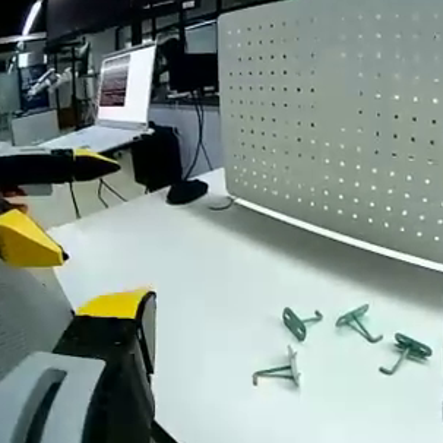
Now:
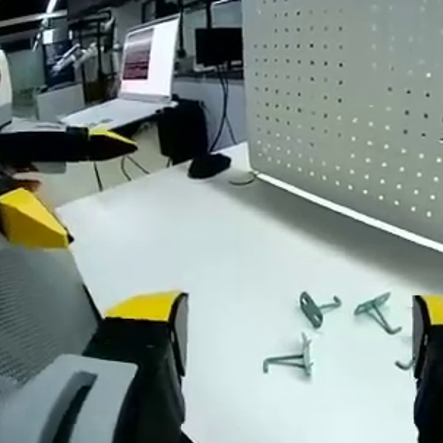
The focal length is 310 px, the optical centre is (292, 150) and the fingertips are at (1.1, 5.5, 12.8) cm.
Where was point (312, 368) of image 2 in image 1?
[300, 378]
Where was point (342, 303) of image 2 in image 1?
[324, 316]
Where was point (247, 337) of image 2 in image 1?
[234, 353]
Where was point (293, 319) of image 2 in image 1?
[277, 333]
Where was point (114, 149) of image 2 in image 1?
[99, 170]
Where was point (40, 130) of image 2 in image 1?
[26, 153]
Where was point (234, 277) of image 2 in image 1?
[217, 296]
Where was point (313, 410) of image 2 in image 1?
[303, 419]
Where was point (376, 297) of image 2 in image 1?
[355, 309]
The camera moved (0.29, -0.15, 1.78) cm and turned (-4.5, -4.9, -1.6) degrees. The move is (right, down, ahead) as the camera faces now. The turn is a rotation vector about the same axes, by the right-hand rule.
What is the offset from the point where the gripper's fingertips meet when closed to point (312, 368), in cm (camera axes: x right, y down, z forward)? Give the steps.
Same point in image 1: (300, 378)
Lens distortion: too large to triangulate
Depth by eye ~ 22.7 cm
Right of the camera ~ 1.7 cm
Down from the camera ~ 19.4 cm
Offset = (right, down, depth) - fingertips = (1.7, 19.4, 22.7) - (1.1, 5.5, 12.8) = (0.6, 13.9, 9.9) cm
Would the fingertips close on that exact spot? no
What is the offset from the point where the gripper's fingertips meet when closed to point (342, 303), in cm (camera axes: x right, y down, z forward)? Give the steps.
Same point in image 1: (324, 316)
Lens distortion: too large to triangulate
Depth by eye ~ 30.5 cm
Right of the camera ~ 5.4 cm
Down from the camera ~ 16.6 cm
Offset = (right, down, depth) - fingertips = (5.4, 16.6, 30.5) - (1.1, 5.5, 12.8) = (4.3, 11.1, 17.7) cm
Would the fingertips close on that exact spot? no
